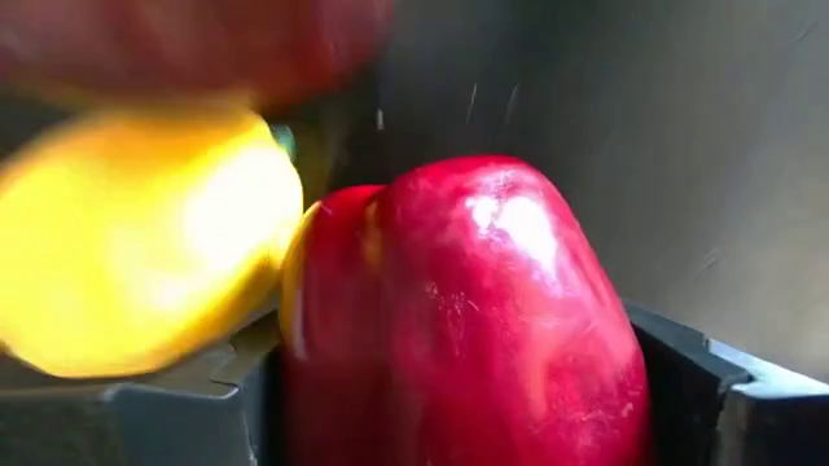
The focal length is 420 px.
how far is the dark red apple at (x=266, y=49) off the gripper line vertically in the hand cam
up 60 millimeters

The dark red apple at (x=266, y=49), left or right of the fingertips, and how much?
left 34 millimeters

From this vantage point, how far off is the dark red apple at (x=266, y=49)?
approx. 62 millimeters

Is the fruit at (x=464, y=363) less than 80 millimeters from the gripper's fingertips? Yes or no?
yes

